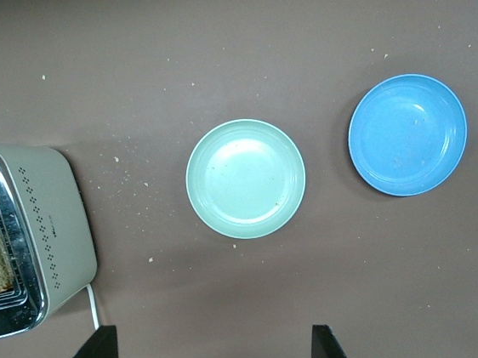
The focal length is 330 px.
Lining my fingers up with the toaster at (25, 184) takes a sideways move of 26.1 centimetres left.
The up/down offset of the toaster at (25, 184) from the tool axis, in the gripper's own frame, is 6.9 centimetres up.
From the viewpoint of this photo, the toaster at (25, 184) is 41.9 centimetres away.
